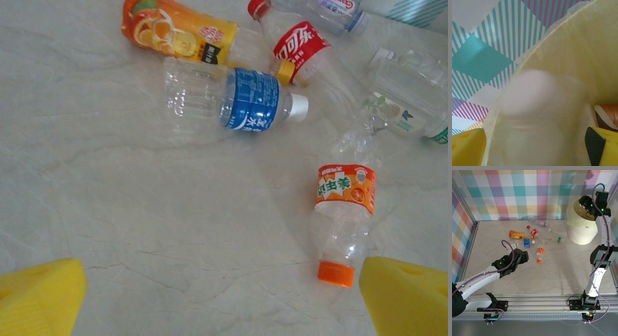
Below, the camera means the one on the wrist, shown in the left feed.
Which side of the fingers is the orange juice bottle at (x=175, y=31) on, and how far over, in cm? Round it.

Left: 5 cm

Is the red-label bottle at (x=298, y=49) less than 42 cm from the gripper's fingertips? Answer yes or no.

Yes

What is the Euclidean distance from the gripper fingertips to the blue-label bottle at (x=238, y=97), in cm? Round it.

21 cm

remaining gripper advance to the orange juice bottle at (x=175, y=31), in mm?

266 mm

